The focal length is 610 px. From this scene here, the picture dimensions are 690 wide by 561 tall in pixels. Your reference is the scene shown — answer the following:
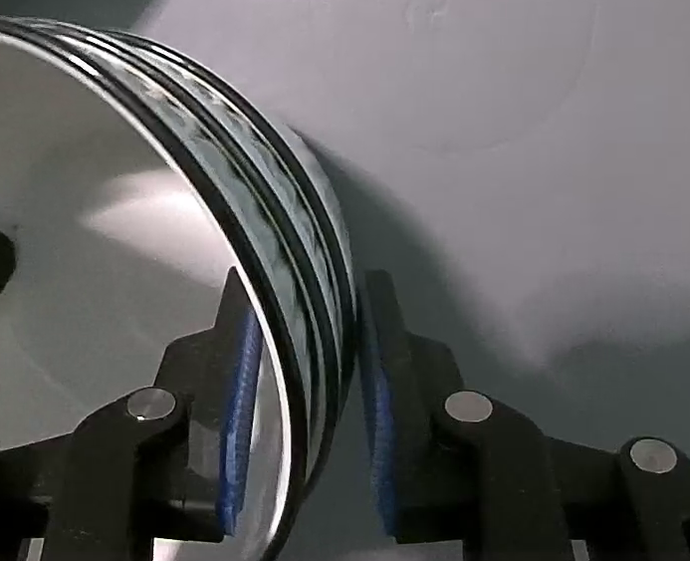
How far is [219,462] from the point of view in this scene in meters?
0.08

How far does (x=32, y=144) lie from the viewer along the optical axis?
0.13 meters

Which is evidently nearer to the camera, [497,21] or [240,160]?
[240,160]

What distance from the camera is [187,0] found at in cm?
15.0

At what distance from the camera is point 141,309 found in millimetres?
157

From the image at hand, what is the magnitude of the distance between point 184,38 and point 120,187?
45 millimetres

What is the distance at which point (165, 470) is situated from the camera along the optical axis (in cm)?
7.5

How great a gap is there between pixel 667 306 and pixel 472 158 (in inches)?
2.65

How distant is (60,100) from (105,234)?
41 millimetres

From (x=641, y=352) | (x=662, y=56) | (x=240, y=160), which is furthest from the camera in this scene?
(x=641, y=352)

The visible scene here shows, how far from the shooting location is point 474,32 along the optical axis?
0.14 metres

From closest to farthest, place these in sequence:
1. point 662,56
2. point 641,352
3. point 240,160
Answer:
point 240,160
point 662,56
point 641,352

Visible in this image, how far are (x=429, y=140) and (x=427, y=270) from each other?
33 mm

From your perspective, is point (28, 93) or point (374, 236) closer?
point (28, 93)

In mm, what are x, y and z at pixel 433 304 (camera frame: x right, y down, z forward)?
(23, 7, 161)

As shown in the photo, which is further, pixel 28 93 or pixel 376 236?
pixel 376 236

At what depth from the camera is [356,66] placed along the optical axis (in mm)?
147

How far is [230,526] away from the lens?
7.2 cm

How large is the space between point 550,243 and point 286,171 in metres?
0.08

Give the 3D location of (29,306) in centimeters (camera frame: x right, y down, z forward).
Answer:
(-8.3, 1.0, 14.9)

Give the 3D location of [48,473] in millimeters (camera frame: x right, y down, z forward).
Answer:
(-38, 27, 72)

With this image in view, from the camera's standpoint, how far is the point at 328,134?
0.503 feet
